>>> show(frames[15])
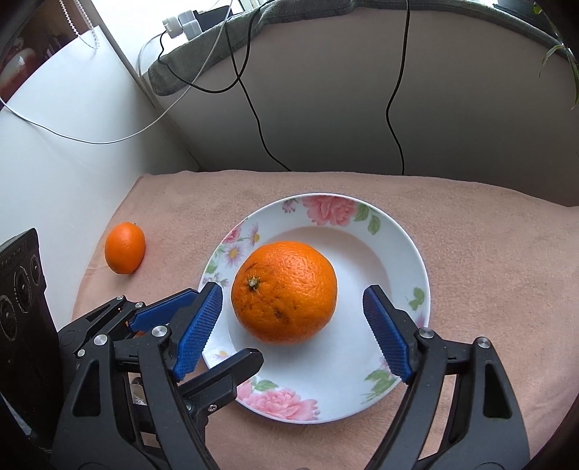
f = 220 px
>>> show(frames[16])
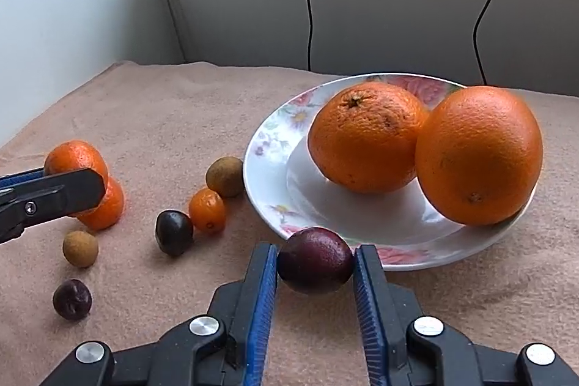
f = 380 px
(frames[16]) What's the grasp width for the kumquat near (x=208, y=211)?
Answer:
0.028m
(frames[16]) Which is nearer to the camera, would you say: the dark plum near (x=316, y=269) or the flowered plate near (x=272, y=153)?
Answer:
The dark plum
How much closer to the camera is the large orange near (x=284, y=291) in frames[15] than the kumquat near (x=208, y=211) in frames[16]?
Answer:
0.098m
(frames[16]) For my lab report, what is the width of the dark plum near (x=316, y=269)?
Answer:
0.023m
